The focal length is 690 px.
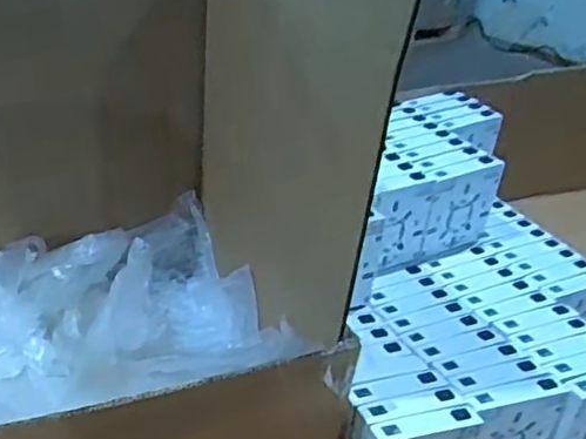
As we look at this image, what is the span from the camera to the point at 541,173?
1383 millimetres

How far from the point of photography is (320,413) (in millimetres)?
516

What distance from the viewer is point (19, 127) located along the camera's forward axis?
1.970ft

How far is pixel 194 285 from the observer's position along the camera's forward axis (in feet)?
2.322

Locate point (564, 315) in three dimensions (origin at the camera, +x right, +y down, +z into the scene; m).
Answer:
(0.237, 0.089, 0.651)

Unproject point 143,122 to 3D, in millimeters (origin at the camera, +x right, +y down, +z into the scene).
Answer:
(-142, -90, 655)

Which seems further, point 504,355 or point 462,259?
point 462,259

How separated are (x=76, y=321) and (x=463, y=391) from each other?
33.0 centimetres

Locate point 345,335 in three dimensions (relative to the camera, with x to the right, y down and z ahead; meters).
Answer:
(0.035, 0.080, 0.475)

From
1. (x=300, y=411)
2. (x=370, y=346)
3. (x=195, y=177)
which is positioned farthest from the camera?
(x=195, y=177)

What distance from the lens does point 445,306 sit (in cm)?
64.5

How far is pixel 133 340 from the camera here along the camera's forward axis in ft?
1.710

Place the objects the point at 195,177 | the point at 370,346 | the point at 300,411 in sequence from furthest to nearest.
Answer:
1. the point at 195,177
2. the point at 370,346
3. the point at 300,411

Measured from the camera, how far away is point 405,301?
645mm

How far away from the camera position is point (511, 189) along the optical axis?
4.834 feet

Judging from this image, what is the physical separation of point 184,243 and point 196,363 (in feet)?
0.740

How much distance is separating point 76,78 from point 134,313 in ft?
0.728

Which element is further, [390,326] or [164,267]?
[164,267]

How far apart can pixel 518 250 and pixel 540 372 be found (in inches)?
7.75

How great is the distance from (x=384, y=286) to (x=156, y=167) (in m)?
0.249

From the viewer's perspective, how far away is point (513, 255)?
0.740 m

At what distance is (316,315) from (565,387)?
0.218 meters

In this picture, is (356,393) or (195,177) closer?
(356,393)
